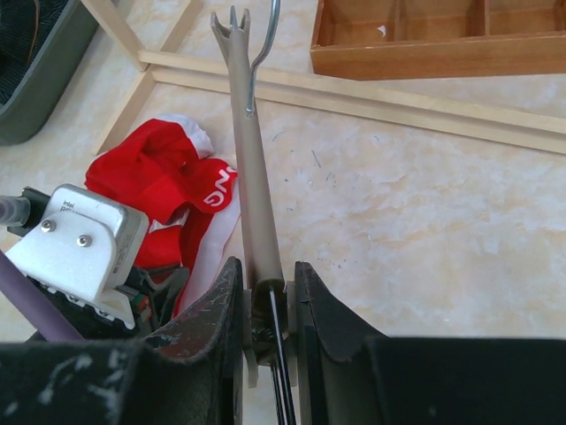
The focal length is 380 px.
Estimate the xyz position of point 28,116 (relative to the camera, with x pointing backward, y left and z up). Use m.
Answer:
(-0.503, 0.335, 0.126)

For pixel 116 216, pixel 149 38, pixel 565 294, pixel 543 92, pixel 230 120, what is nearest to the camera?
pixel 116 216

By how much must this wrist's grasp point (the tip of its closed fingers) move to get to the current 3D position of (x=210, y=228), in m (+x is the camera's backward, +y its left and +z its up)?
(-0.255, 0.075, 0.004)

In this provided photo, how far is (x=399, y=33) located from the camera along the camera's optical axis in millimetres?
414

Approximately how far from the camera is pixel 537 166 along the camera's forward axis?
0.345m

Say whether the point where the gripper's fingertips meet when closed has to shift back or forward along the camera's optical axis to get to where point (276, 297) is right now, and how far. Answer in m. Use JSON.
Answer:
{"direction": "back", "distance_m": 0.021}

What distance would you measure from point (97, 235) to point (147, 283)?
0.217ft

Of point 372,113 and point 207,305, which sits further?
point 372,113

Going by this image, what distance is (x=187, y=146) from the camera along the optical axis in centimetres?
40.5

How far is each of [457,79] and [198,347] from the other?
0.421 meters

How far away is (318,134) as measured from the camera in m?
0.418

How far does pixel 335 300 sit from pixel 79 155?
49.3 cm

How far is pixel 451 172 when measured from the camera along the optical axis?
364 mm

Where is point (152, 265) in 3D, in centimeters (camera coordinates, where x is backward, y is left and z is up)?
(-37.2, 12.7, -5.1)

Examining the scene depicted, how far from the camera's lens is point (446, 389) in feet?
0.103

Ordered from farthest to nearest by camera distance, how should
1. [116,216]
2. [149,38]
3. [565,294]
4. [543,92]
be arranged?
1. [149,38]
2. [543,92]
3. [565,294]
4. [116,216]

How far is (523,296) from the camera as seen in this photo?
12.12 inches

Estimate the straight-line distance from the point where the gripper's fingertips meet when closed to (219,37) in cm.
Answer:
17.8

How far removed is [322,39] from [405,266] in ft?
0.856

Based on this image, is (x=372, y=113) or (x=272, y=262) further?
(x=372, y=113)

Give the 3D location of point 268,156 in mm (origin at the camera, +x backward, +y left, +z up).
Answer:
(-423, 16, 62)

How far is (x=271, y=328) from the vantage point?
0.409 ft

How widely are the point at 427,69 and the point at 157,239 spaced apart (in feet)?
1.075

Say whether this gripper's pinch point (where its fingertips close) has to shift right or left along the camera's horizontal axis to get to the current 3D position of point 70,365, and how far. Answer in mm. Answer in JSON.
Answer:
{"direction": "left", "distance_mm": 16}

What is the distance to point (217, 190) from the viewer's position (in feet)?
1.316

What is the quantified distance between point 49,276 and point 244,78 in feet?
0.456

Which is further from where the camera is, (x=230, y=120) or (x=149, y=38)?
(x=149, y=38)
